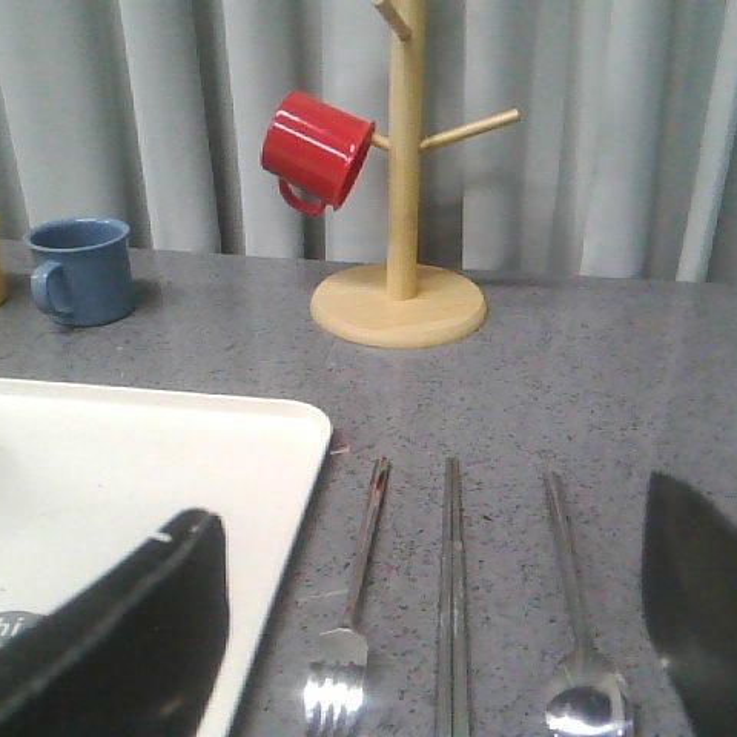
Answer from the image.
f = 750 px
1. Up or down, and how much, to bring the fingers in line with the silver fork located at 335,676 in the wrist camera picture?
16.9 centimetres down
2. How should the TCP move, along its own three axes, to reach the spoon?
6.3 centimetres right, 17.7 centimetres down, 14.6 centimetres forward
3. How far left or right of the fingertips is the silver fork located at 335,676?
4.2 centimetres left
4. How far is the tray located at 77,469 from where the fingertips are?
38.0 centimetres
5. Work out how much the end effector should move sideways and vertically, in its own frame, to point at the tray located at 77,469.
20.4 centimetres left, 14.5 centimetres down
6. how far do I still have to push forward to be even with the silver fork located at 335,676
15.3 centimetres
